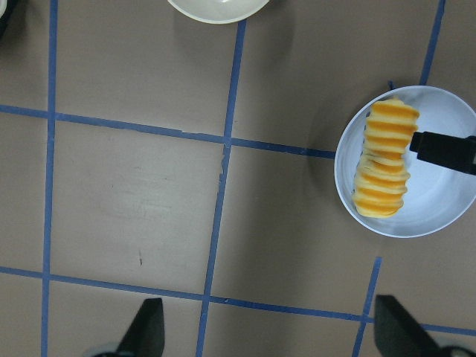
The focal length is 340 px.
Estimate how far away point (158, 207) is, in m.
0.486
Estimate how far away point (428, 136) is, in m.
0.375
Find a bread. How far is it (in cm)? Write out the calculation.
Position in the image: (382, 160)
Edge pixels: (374, 217), (398, 99)
Apparent size = √((398 - 374)² + (217 - 99)²) = 120 px
Real size ≈ 14.8 cm
Distance from the camera = focal length · real size / apparent size = 340 · 14.8 / 120 = 41.9 cm
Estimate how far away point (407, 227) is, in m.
0.478
